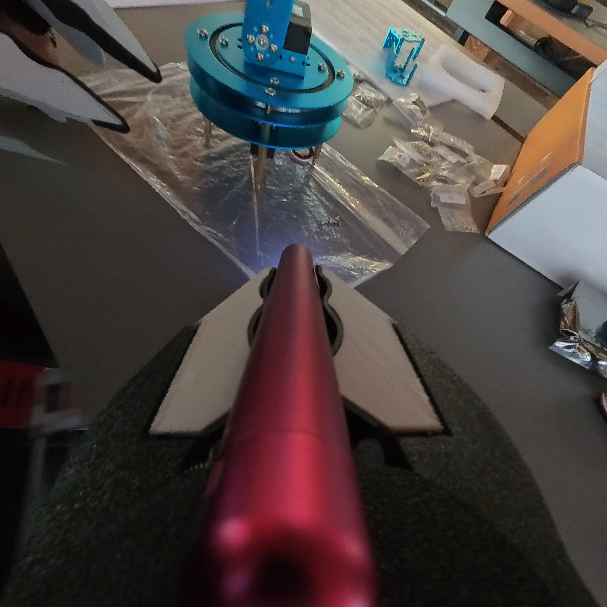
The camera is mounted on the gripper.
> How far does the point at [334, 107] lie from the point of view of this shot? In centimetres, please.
19.6 cm
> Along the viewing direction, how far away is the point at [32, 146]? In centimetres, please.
20.2 cm
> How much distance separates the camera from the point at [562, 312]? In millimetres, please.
243 mm
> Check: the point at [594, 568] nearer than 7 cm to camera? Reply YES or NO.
NO
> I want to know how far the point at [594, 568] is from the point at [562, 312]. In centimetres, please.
17.3 cm
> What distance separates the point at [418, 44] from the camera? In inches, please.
16.4 in
